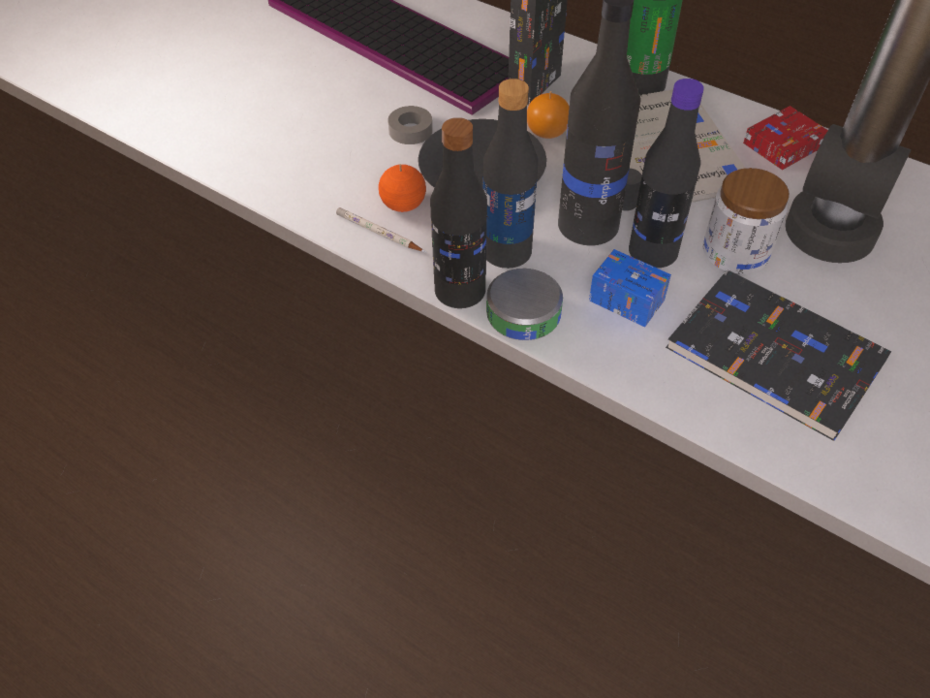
Question: Which object has the greater depth, the pen near x=378, y=229 or the keyboard near x=408, y=47? Reply in plain English.
Answer: The keyboard sits farther back.

Question: Judging by depth only, is the spot at pixel x=38, y=631 nearer to the viewer than the jar near x=746, y=220? Return a boolean.
Answer: False

Question: depth of the box near x=629, y=287
Reply in plain English.
Answer: The depth is 39 inches.

Question: If I'm looking through this camera, how far away is the spot at pixel x=880, y=13? Reply in plain English.
Answer: Estimated at 100 inches.

Question: Roughly how far is the keyboard near x=408, y=47 from the spot at pixel x=880, y=13 in the actual scene? Reply in plain English.
Answer: Roughly 71 inches.

Question: Is the spot at pixel x=374, y=75 nearer the camera than the spot at pixel x=533, y=180, or is it the reverse? Reply in plain English.
Answer: The closer one is the spot at pixel x=533, y=180.

Question: Which sits closer to the camera, the spot at pixel x=28, y=248 or the spot at pixel x=828, y=527, in this frame? Reply in plain English.
Answer: Should be the spot at pixel x=828, y=527.

Question: Camera-to-spot at pixel x=890, y=20 range? Reply in plain English.
Answer: The depth is 36 inches.

